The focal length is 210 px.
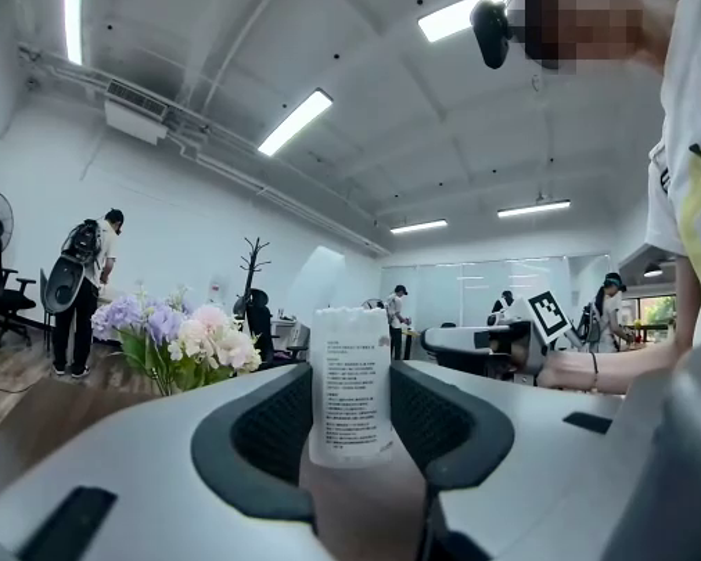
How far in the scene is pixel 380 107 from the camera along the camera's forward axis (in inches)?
84.09

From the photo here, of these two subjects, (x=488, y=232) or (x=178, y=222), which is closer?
(x=178, y=222)

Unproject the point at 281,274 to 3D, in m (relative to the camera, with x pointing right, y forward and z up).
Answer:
(-1.166, 3.466, 0.086)

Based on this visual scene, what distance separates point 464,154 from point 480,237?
195.2 cm

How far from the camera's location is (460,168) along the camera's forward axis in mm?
3046

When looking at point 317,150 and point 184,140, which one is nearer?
point 184,140

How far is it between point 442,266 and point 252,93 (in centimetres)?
463.1

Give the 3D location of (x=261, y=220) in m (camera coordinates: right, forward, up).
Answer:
(-1.462, 3.172, 0.961)

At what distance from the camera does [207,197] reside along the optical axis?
251.9 cm

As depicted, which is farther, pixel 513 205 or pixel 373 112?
pixel 513 205

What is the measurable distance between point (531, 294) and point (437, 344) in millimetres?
4447

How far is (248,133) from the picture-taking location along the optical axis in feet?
8.440

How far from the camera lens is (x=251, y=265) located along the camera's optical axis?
2.086m

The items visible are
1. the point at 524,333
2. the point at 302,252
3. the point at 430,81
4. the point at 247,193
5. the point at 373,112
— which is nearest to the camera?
the point at 524,333

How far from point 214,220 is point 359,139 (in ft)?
8.145

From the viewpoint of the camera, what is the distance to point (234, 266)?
2854 mm

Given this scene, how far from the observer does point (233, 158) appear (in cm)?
262.3

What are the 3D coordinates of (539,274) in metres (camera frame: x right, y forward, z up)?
(3.556, 3.185, 0.035)

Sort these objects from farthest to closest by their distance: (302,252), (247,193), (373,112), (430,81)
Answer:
(302,252), (247,193), (373,112), (430,81)

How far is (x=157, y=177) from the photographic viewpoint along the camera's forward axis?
1.982 metres

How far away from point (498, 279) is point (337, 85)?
425.1cm

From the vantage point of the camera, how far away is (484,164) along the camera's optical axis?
110.71 inches

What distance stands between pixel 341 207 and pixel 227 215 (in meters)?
2.413
